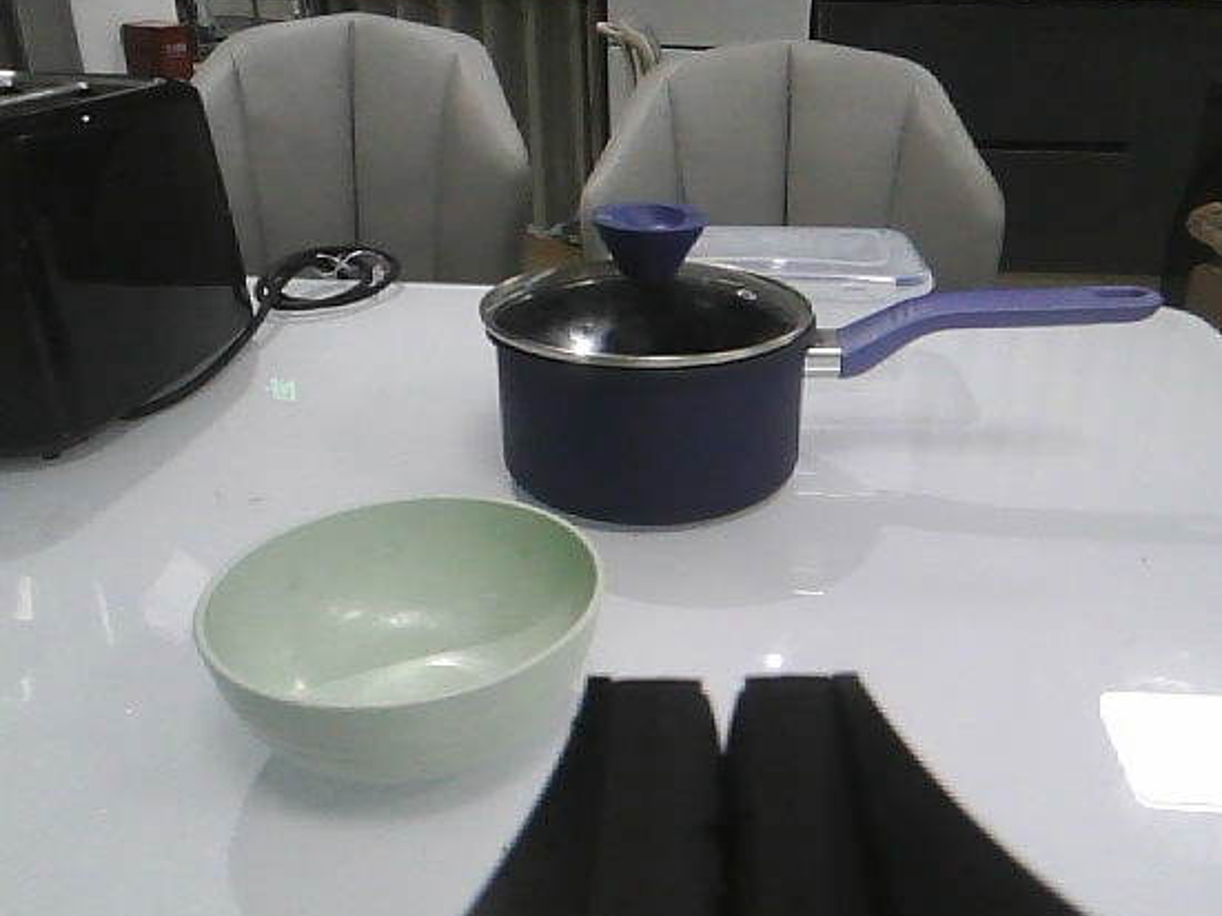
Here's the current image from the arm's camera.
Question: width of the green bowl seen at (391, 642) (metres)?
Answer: 0.126 metres

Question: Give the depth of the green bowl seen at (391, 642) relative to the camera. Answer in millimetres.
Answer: 454 millimetres

